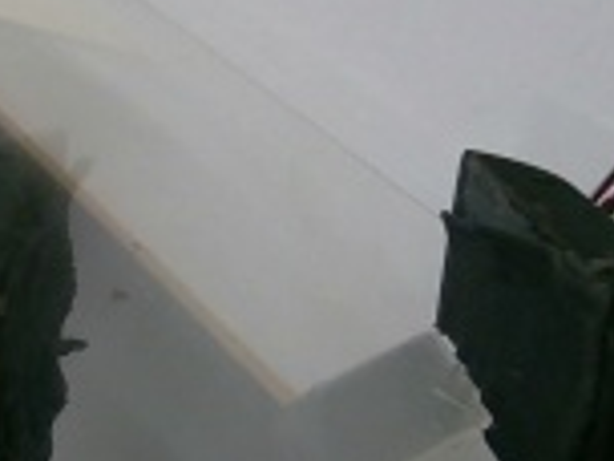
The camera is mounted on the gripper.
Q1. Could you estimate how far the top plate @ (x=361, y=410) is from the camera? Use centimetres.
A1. 16.3 cm

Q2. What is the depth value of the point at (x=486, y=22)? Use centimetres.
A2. 24.7 cm

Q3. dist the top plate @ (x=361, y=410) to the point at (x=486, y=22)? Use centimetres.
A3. 12.8 cm

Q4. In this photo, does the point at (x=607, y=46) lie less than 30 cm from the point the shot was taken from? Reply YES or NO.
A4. YES

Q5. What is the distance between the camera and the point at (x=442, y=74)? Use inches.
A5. 9.0 in

